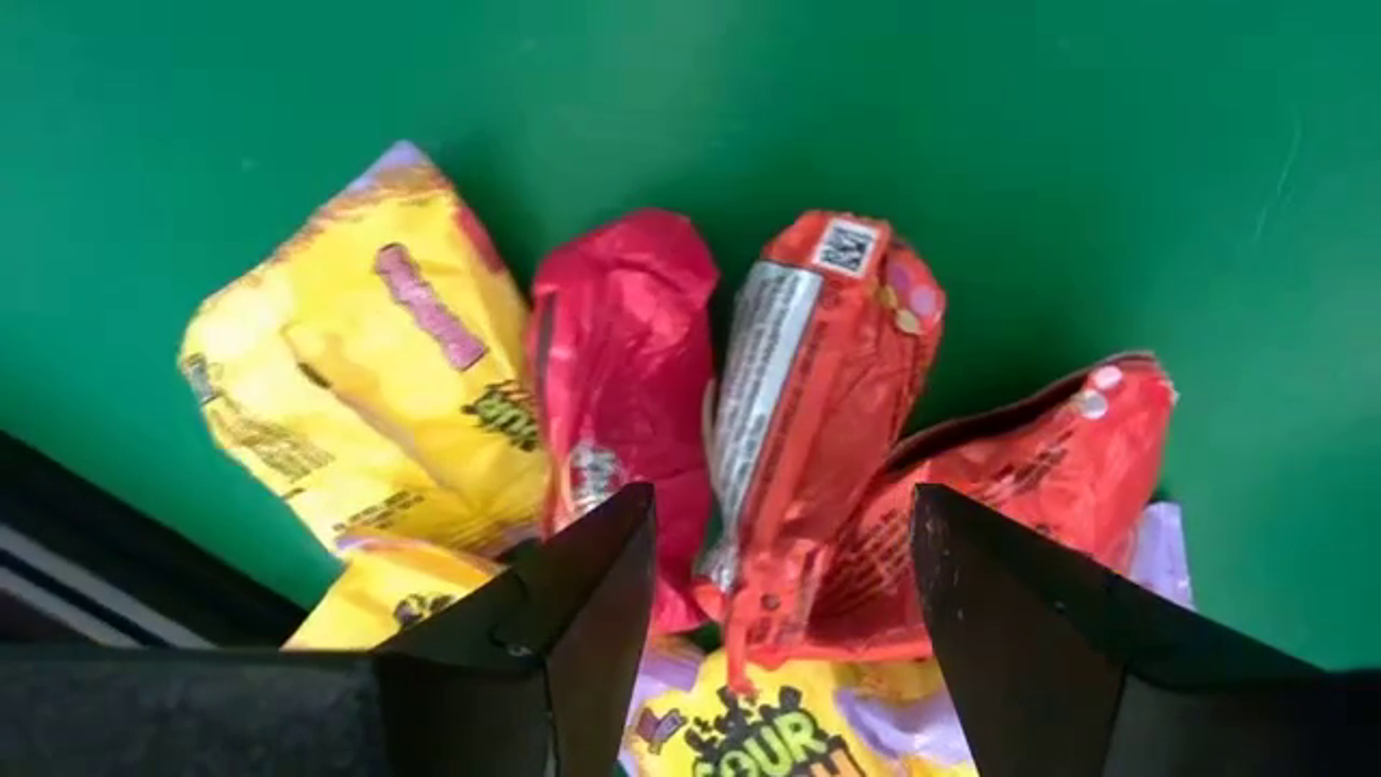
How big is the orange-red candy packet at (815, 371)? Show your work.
True size: about 7.3 cm
Endpoints: (705, 607), (885, 222)
Apparent size = sqrt((885 - 705)^2 + (607 - 222)^2) = 425 px
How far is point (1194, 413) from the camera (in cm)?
12.7
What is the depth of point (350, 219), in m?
0.11
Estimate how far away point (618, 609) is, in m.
0.08
